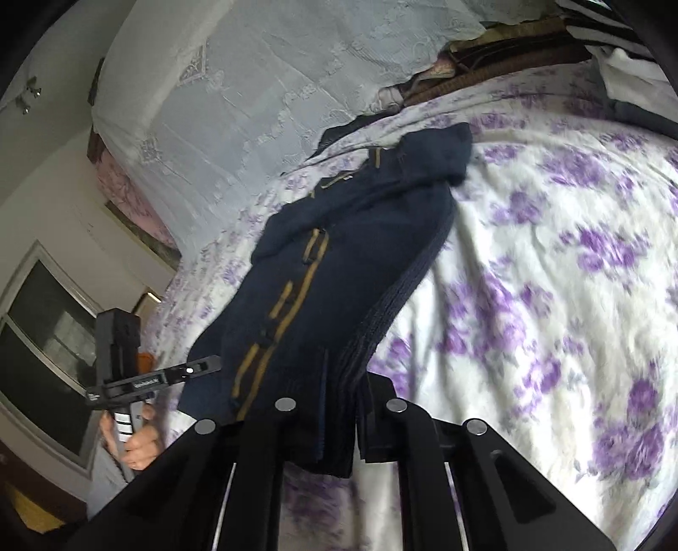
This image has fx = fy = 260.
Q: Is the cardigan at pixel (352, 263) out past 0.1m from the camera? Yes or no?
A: Yes
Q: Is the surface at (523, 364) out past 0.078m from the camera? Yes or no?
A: Yes
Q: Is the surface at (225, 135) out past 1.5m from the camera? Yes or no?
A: No
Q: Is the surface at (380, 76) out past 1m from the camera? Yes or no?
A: No
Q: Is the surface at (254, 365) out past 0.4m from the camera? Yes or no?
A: No
